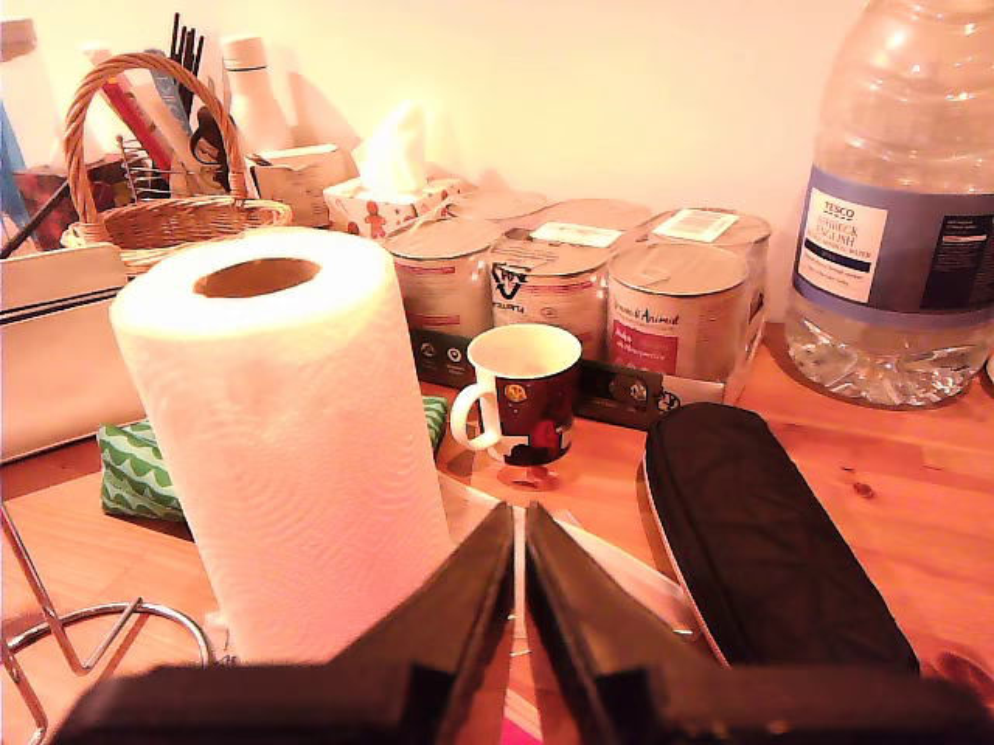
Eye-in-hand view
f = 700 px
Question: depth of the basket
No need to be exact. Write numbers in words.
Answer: Seventy-five centimetres.

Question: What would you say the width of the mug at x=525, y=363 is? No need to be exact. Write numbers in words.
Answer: Eight centimetres.

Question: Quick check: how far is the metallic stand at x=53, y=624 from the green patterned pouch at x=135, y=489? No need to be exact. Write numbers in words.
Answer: Twelve centimetres.

